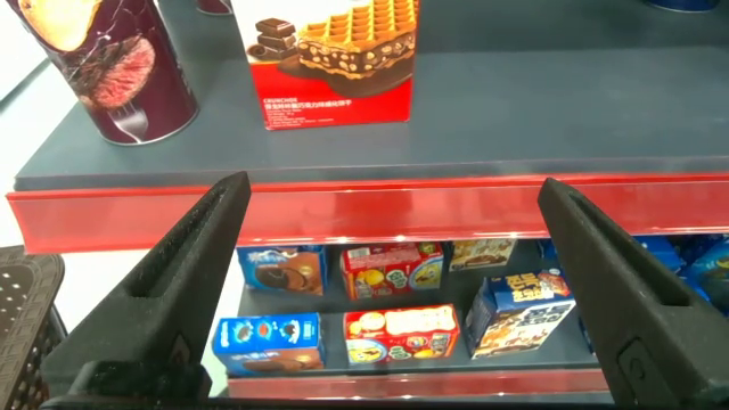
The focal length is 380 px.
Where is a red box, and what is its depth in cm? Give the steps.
Pixel: (391, 335)
Endpoints: (345, 339), (458, 329)
Apparent size = sqrt((458 - 345)^2 + (339 - 329)^2) = 113 px
True size: about 14.6 cm
Distance from the camera = focal length * true size / apparent size = 380 * 14.6 / 113 = 49.1 cm
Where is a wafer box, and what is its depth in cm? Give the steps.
Pixel: (330, 49)
Endpoints: (250, 64), (412, 64)
Apparent size = 412 - 250 = 162 px
True size: about 9.4 cm
Distance from the camera = focal length * true size / apparent size = 380 * 9.4 / 162 = 22.0 cm
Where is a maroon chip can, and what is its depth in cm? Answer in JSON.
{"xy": [103, 38], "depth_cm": 19.8}
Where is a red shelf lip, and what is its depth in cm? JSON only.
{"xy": [474, 206], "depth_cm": 22.9}
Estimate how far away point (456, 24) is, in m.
0.342
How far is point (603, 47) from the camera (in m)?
0.310
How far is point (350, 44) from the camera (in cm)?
20.9
